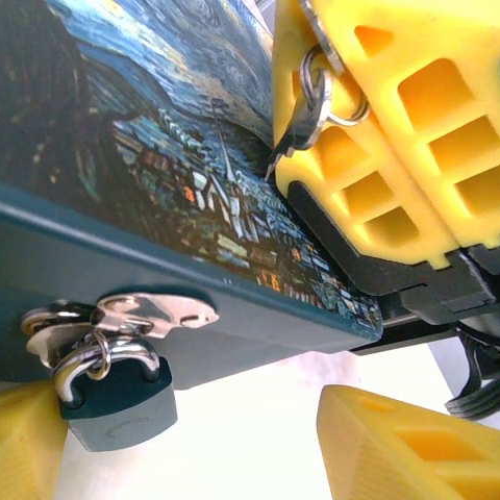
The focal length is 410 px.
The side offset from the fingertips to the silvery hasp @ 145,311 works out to 0.3 inches left.
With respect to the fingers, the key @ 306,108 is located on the right.
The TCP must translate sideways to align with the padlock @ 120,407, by 0.6 inches left.
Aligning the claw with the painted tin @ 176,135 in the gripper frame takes 0.1 inches left and 2.3 inches up.
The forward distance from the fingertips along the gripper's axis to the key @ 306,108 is 0.5 inches.
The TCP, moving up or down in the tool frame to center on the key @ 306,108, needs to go 2.5 inches up.
